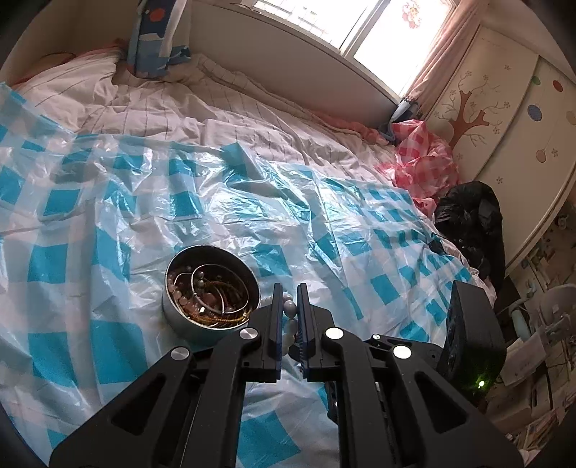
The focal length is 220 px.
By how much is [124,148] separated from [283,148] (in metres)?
0.441

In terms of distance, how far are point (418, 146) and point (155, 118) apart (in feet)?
4.185

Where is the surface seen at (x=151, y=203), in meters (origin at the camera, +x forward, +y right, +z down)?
(0.284, -0.199, -0.046)

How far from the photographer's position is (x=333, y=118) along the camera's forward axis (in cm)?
109.3

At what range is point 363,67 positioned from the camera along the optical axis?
3.327ft

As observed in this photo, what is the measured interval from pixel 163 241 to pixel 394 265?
0.440m

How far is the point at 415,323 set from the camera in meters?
0.340

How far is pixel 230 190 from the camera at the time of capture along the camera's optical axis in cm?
39.4

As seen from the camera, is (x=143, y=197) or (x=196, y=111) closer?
(x=143, y=197)

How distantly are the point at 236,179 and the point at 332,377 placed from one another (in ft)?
1.361

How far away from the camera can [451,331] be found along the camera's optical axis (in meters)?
0.111

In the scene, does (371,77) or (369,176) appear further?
(371,77)

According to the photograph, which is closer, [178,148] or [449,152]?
[178,148]

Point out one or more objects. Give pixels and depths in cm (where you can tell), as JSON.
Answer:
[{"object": "pink checked plastic sheet", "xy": [421, 166], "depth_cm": 100.2}, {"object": "white bead bracelet", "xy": [291, 313]}, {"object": "painted wardrobe", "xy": [504, 119]}, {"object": "round metal tin", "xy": [211, 293], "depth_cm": 22.4}, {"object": "black bag", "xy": [472, 223], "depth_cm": 82.9}, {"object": "blue-and-white checked plastic sheet", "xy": [324, 223], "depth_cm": 41.5}]

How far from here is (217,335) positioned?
0.180m

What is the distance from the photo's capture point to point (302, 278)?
0.320m

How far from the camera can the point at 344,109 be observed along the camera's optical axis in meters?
1.113

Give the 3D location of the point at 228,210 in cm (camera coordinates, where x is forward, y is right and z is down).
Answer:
(35.3, -9.4, -3.9)
